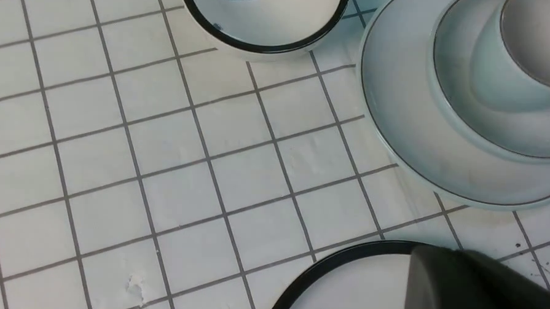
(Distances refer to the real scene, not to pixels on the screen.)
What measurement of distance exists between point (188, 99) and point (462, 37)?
196 mm

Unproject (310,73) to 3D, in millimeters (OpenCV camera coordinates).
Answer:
(26, -59, 404)

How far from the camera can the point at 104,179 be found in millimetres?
361

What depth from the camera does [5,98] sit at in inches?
14.49

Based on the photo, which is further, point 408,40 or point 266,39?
point 408,40

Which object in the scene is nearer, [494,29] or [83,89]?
[494,29]

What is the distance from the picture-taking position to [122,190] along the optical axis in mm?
360

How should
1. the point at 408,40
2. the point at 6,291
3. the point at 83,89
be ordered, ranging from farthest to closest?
the point at 408,40 > the point at 83,89 > the point at 6,291

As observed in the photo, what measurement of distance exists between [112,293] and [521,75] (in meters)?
0.28

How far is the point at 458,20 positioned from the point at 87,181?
273 millimetres

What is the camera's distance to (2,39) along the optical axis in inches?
14.97

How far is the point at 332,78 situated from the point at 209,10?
10.3cm

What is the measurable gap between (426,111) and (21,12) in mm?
297

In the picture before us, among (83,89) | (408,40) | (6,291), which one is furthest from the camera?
(408,40)

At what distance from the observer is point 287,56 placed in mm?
356

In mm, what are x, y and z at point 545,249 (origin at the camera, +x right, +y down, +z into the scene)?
(181, 64, 388)

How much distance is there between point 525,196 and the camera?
384mm

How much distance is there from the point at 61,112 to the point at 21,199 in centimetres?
6.4

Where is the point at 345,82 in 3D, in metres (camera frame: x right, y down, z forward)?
(0.051, -0.053, 0.406)

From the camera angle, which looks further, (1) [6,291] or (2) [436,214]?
(2) [436,214]

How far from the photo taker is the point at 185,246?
1.166 feet

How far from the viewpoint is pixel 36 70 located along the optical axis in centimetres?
37.7

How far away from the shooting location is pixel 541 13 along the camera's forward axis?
356 mm
